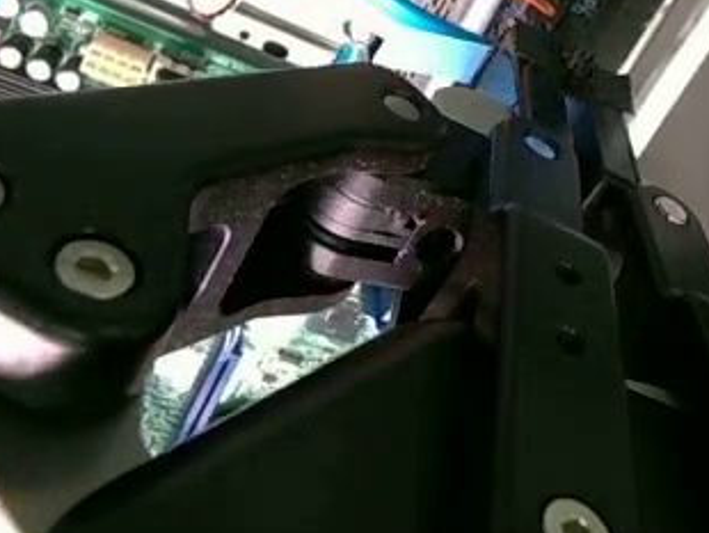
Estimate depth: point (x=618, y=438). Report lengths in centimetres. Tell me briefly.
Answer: The z-distance from the camera to point (x=618, y=438) is 7.4 centimetres.
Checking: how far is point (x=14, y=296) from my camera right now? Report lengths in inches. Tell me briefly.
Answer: Point (x=14, y=296) sits 2.7 inches from the camera.
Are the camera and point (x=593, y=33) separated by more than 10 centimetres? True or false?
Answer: true
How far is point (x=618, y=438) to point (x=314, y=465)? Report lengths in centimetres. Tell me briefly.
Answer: A straight line from point (x=618, y=438) to point (x=314, y=465) would be 2.5 centimetres long.
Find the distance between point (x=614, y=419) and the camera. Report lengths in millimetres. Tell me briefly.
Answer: Relative to the camera, point (x=614, y=419) sits at a depth of 76 millimetres.
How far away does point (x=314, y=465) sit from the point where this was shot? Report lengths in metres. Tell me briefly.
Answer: Point (x=314, y=465) appears at a camera distance of 0.073 metres.
